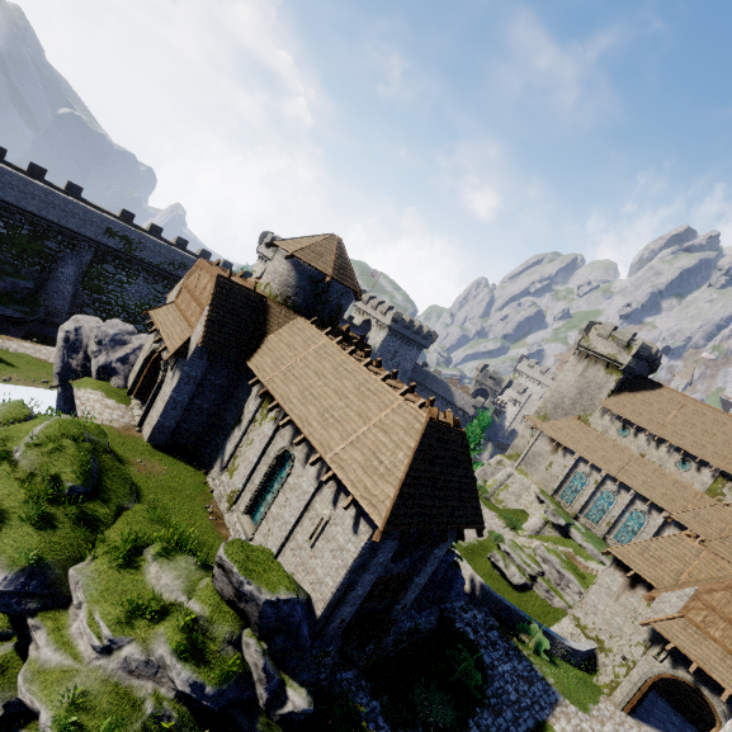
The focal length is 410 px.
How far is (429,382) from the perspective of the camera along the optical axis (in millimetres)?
75419

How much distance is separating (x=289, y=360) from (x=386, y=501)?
361 inches

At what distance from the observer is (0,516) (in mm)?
12429

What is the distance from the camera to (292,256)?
22.2 meters

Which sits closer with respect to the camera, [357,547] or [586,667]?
[357,547]

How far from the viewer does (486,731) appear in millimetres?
17441

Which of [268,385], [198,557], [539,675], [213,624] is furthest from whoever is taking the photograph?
[539,675]

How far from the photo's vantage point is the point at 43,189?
34.8m

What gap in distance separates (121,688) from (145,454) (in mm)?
10417

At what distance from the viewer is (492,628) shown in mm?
22125

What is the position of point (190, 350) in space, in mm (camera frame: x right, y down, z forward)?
(-8572, -747, 19643)

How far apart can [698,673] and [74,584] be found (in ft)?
91.3

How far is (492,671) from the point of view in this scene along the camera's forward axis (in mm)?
19722

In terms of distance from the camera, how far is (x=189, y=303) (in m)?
21.6

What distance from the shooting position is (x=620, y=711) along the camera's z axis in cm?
2177

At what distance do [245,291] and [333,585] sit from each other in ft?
47.9

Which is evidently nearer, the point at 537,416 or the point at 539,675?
the point at 539,675

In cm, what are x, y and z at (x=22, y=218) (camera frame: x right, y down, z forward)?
(-3050, -1304, 3522)

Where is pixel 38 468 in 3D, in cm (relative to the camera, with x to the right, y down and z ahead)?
(-1148, 360, 1400)

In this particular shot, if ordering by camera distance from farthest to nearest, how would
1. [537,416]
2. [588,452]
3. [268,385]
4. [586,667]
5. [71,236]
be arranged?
[537,416] > [588,452] > [71,236] > [586,667] > [268,385]

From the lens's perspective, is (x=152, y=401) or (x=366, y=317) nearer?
(x=152, y=401)

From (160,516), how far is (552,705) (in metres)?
20.0

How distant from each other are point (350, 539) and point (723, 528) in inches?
1476
